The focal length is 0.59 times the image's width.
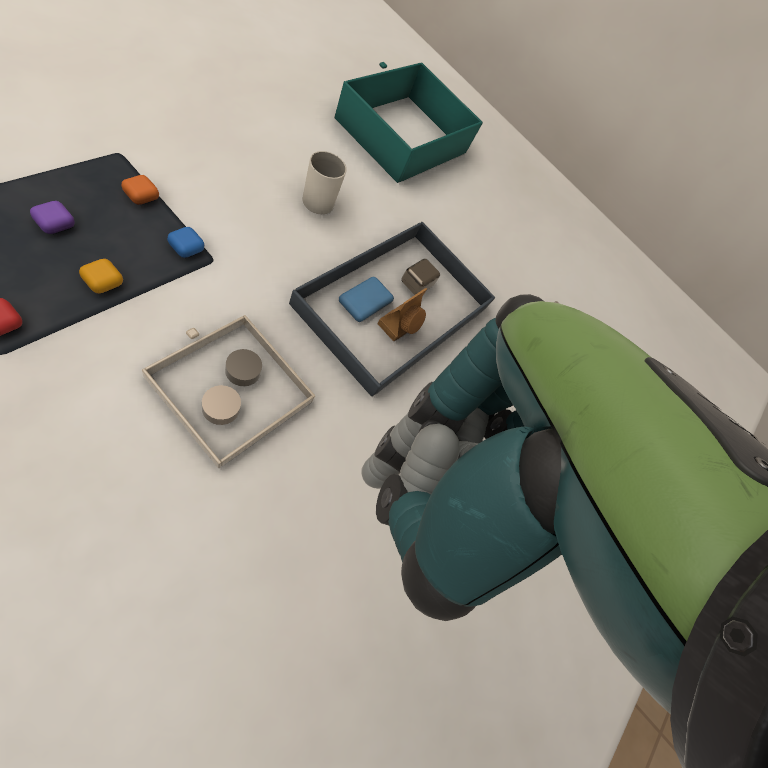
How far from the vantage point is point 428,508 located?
0.373 feet

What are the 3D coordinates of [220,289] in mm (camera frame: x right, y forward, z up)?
(-173, 493, 100)

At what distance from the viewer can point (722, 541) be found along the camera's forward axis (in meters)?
0.065

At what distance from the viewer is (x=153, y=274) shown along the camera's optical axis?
0.470m

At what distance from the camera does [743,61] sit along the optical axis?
2.278ft

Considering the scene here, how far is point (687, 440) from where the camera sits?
0.079 meters

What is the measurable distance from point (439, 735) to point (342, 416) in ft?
0.937

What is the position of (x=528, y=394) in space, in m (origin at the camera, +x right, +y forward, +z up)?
(0.033, 0.108, -0.002)

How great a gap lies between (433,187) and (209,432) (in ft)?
1.587

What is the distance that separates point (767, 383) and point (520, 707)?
26.43 inches

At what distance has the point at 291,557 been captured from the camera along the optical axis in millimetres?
402

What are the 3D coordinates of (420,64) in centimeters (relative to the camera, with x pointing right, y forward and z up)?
(5.6, 72.0, 49.4)

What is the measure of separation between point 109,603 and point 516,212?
27.88 inches

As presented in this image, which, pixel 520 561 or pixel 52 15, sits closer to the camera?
pixel 520 561

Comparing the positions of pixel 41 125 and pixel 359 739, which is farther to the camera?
pixel 41 125

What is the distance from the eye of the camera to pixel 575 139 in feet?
2.974

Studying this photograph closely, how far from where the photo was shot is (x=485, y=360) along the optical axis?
144 millimetres

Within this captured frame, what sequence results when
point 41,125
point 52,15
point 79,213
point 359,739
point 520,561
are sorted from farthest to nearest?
point 52,15 > point 41,125 > point 79,213 > point 359,739 > point 520,561

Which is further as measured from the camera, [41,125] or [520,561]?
[41,125]

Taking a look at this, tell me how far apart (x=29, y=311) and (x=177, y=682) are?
335 mm

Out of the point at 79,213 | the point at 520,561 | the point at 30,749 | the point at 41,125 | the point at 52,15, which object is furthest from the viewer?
the point at 52,15

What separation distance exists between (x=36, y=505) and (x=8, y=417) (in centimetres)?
7.8

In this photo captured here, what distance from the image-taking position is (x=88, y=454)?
38.4 cm
